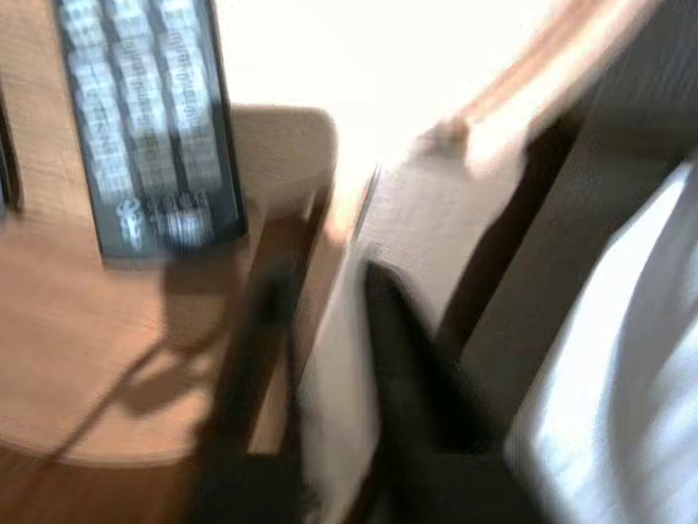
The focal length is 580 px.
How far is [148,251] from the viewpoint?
0.18 metres

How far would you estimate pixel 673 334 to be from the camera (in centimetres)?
47.0

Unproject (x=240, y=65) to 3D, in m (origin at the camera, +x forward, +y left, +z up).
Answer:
(0.191, 0.037, 0.065)

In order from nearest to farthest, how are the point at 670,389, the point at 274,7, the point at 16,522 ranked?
the point at 274,7
the point at 16,522
the point at 670,389

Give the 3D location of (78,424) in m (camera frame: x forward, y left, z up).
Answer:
(0.321, 0.161, -0.096)

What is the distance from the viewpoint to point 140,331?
310 mm

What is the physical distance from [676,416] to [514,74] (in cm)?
34.1

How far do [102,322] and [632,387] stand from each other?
0.40 meters

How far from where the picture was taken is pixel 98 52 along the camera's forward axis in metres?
0.17

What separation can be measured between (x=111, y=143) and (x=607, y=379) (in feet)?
1.51

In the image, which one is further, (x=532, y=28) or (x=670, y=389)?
(x=670, y=389)

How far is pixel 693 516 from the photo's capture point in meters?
0.40

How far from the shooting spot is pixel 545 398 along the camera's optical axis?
518mm

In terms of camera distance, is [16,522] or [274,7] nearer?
[274,7]

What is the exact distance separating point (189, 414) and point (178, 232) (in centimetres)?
18.2

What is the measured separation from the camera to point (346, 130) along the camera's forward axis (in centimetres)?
19.7

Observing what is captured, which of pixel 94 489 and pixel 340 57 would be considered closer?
pixel 340 57

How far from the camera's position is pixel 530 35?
195mm

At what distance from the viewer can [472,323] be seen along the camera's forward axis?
731 millimetres

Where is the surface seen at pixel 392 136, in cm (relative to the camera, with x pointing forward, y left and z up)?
(19.9, -1.4, 4.2)

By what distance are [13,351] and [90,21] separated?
22.0 centimetres

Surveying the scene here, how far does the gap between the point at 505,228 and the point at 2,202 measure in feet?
2.14

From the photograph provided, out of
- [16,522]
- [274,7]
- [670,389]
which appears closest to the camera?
[274,7]
